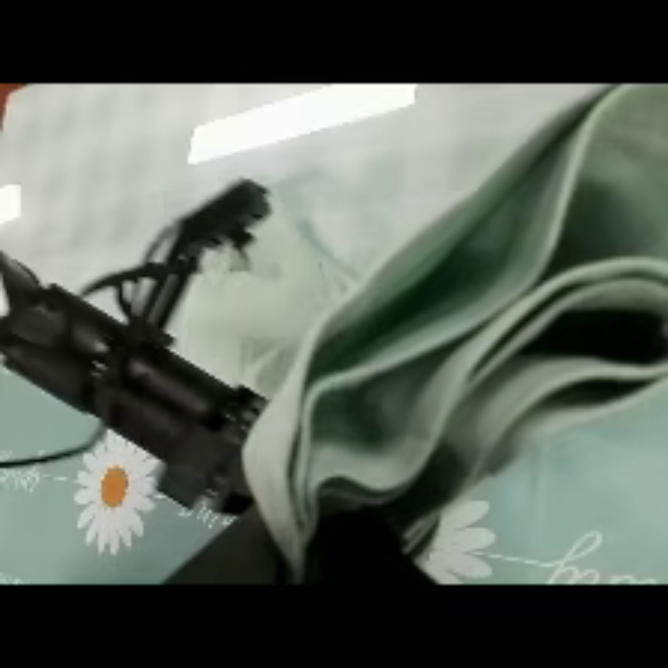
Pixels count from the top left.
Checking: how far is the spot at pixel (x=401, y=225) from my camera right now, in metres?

about 0.503 metres

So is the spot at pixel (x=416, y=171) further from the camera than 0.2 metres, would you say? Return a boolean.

true

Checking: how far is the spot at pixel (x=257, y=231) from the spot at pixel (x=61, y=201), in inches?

about 13.2 inches

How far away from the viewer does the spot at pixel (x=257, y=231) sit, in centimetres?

about 57.0 centimetres

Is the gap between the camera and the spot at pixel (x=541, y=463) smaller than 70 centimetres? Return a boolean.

true

